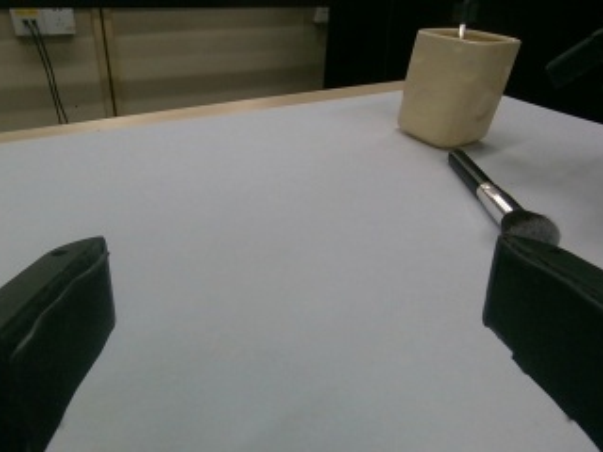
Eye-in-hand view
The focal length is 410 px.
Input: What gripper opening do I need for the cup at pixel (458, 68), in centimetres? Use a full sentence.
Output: The cup at pixel (458, 68) measures 9.9 centimetres across.
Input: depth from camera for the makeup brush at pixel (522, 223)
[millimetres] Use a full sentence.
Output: The distance from the camera to the makeup brush at pixel (522, 223) is 281 millimetres.
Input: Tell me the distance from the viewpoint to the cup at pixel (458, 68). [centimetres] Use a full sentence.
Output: Looking through the camera, the cup at pixel (458, 68) is about 39.5 centimetres away.
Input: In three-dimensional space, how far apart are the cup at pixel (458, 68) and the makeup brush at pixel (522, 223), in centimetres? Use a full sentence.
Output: The segment joining the cup at pixel (458, 68) and the makeup brush at pixel (522, 223) has a length of 19.0 centimetres.
